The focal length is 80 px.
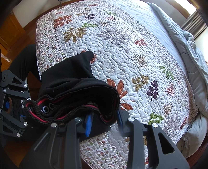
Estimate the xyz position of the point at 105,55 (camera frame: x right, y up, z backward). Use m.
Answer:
(0.003, 0.129, -0.325)

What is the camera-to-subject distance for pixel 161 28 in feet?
1.667

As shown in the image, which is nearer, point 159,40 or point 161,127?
point 161,127

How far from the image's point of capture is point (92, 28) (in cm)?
36.2

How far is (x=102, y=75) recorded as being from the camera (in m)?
0.303

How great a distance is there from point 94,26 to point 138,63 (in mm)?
329

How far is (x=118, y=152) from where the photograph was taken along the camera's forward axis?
23.8 cm

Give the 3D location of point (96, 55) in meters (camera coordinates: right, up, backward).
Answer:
(-0.034, 0.128, -0.323)

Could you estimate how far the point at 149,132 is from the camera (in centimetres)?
6.1

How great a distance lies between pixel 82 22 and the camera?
0.373m

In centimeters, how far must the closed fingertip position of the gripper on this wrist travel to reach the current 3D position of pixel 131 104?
18.7

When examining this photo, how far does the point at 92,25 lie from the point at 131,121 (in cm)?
50.4

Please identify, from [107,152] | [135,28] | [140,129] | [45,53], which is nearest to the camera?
[140,129]

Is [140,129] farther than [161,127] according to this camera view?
No

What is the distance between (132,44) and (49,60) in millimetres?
429

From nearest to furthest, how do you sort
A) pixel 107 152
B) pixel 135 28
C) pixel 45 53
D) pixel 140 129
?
pixel 140 129 < pixel 107 152 < pixel 45 53 < pixel 135 28

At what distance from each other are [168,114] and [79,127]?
419mm

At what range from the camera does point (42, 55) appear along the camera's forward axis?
30.4cm

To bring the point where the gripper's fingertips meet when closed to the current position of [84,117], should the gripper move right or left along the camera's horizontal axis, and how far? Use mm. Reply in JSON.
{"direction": "left", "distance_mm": 24}

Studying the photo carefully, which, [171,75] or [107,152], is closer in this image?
[107,152]

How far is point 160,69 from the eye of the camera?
341mm

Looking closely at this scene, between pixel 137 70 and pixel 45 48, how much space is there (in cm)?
49.4

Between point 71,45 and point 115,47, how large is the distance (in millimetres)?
213

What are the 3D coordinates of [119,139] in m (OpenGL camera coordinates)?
(0.056, -0.207, -0.250)

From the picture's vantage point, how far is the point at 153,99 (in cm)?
29.7

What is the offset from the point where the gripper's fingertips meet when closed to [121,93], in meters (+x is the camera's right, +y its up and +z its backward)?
(0.060, 0.003, -0.161)

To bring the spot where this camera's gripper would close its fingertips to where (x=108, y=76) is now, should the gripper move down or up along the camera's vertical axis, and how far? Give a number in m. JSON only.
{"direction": "up", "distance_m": 0.070}
